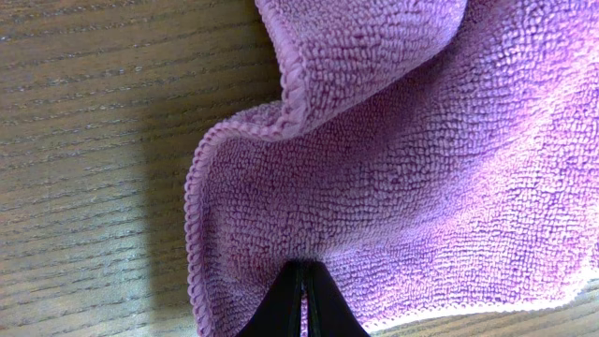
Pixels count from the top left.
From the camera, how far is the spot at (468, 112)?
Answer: Looking through the camera, the spot at (468, 112) is about 7.7 cm away.
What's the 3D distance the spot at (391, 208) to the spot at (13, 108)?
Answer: Measured in 3D, the distance from the spot at (391, 208) to the spot at (13, 108) is 10.1 cm.
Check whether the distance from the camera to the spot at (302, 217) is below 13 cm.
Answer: yes
